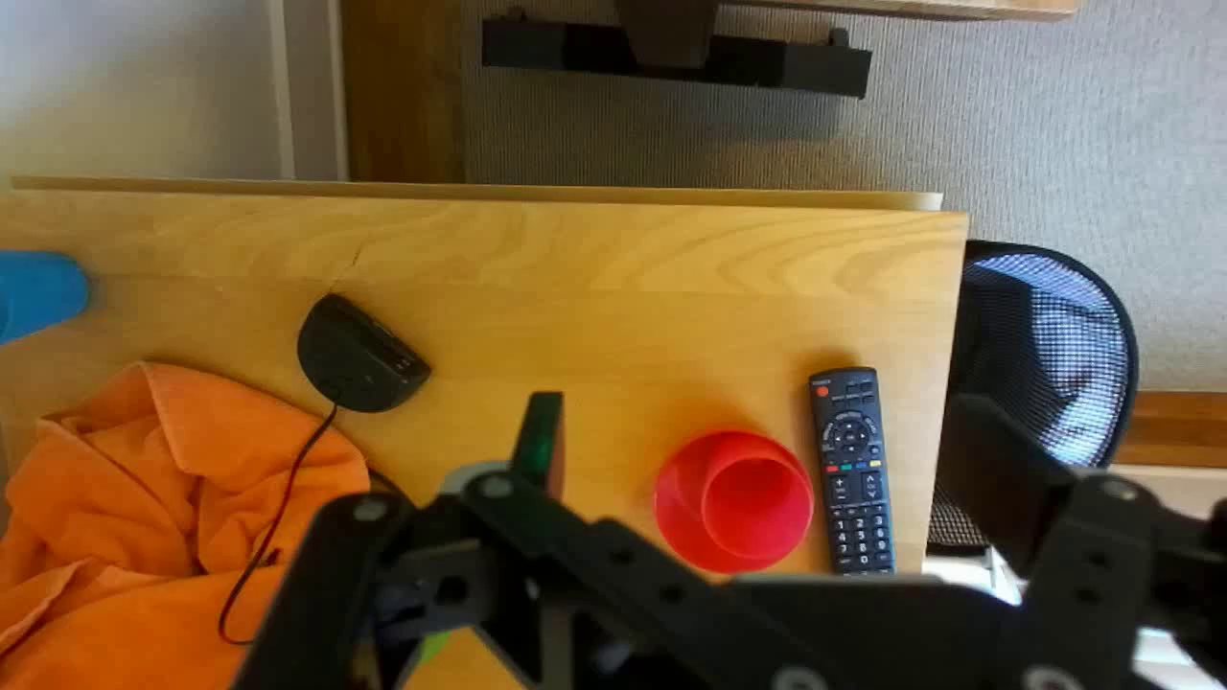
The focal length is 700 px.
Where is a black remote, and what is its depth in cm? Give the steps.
Location: (854, 470)
Opposite edges: (822, 475), (886, 468)
Apparent size = sqrt((886 - 822)^2 + (475 - 468)^2) = 64 px
True size: about 4.8 cm
Depth = focal length * true size / apparent size = 700 * 4.8 / 64 = 52.5 cm
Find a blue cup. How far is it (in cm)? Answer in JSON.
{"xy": [42, 290], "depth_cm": 53.9}
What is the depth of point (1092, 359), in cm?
86.5
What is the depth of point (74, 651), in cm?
51.3
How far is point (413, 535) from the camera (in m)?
0.11
